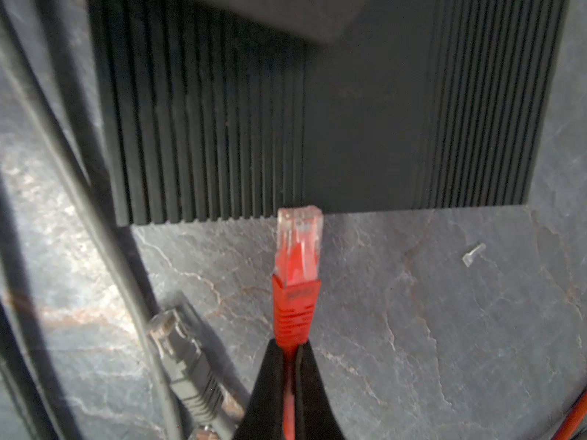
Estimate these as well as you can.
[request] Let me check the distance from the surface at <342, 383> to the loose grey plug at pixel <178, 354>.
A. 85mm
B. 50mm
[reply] A
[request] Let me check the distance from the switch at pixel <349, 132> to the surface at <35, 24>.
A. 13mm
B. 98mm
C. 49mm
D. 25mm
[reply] B
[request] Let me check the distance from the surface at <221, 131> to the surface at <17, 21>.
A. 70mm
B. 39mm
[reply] A
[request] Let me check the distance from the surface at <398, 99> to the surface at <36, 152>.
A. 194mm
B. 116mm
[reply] B
